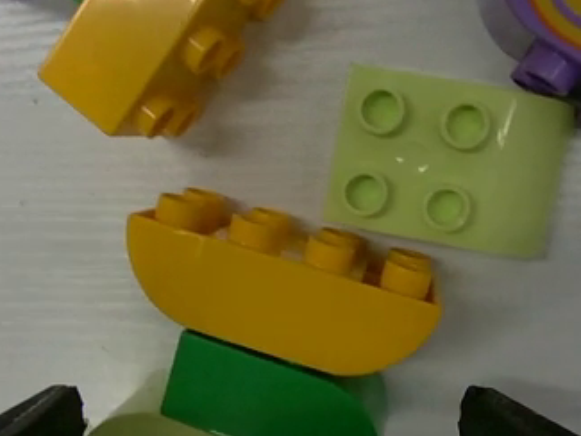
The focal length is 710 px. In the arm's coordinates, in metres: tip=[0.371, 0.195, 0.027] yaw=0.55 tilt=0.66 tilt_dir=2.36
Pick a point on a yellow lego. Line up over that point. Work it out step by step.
Yellow lego: at (152, 38)
Going straight down, the gripper lands at: (267, 403)
Gap right in the image ≈ -0.019 m
Gap up in the image ≈ 0.073 m
Image right, in the arm's axes = (cos(yaw), sin(yaw)) = (cos(0.55), sin(0.55)) = (0.853, 0.523)
Image up, in the arm's axes = (-sin(yaw), cos(yaw)) = (-0.523, 0.853)
Move = gap right * image right + gap up * image up = -0.019 * (0.853, 0.523) + 0.073 * (-0.523, 0.853) = (-0.054, 0.052) m
New position = tip + move = (0.371, 0.195) + (-0.054, 0.052) = (0.317, 0.247) m
Length of the move = sqrt((-0.054)^2 + 0.052^2) = 0.075 m
Lined up already (within 0.02 m)? 0.075 >= 0.02, so no
